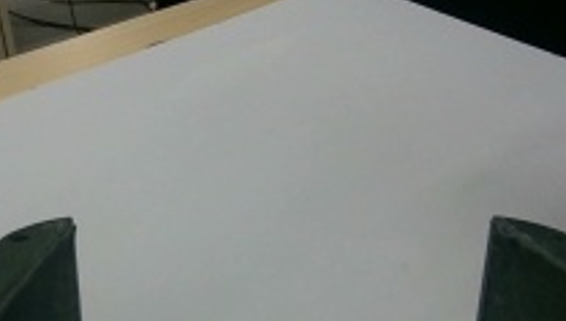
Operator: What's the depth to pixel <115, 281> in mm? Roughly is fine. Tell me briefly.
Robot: About 300 millimetres from the camera.
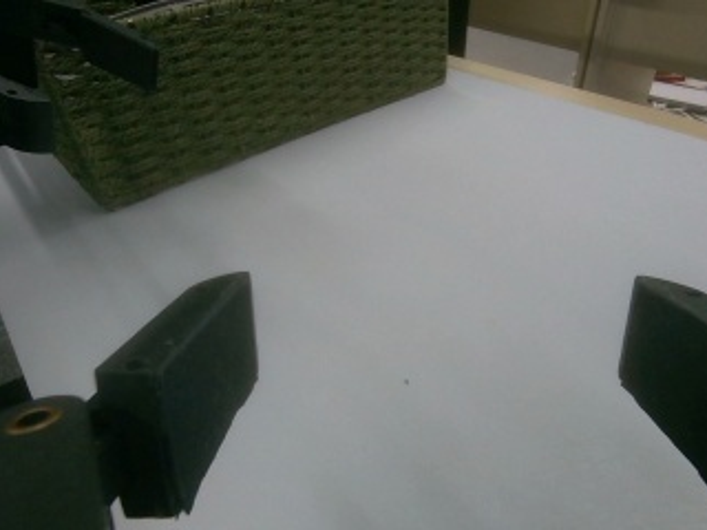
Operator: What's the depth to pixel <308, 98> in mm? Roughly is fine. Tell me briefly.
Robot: About 426 millimetres from the camera.
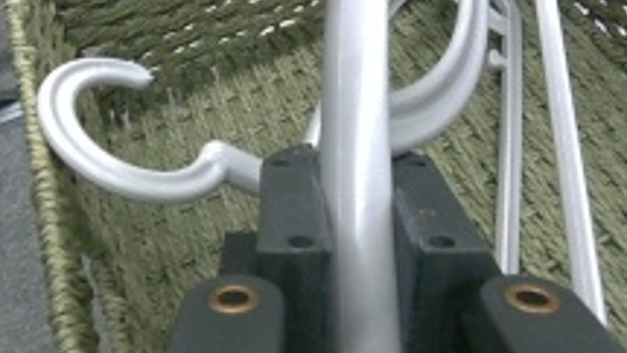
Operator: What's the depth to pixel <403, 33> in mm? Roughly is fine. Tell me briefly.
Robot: About 338 millimetres from the camera.
